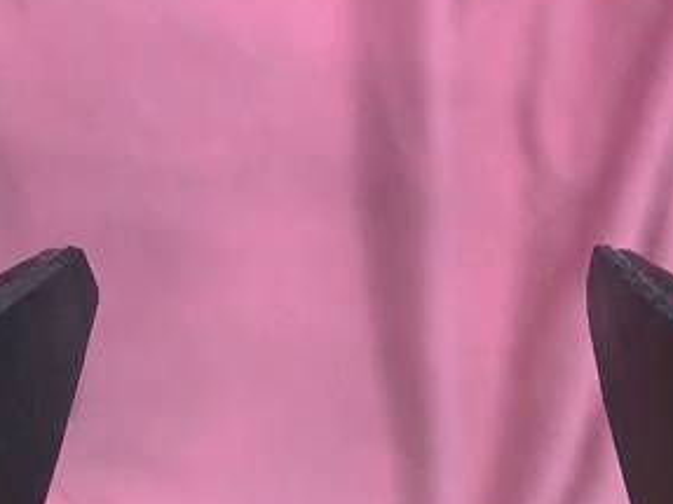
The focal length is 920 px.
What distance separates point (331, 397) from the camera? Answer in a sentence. The range from the camera to point (331, 397) is 0.260 meters.
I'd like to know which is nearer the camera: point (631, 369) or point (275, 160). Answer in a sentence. Of the two, point (631, 369) and point (275, 160), the one nearest the camera is point (631, 369).
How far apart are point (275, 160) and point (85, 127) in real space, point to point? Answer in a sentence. A straight line from point (275, 160) to point (85, 127) would be 0.048 meters long.
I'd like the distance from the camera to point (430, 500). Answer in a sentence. The camera sees point (430, 500) at a depth of 0.281 meters.
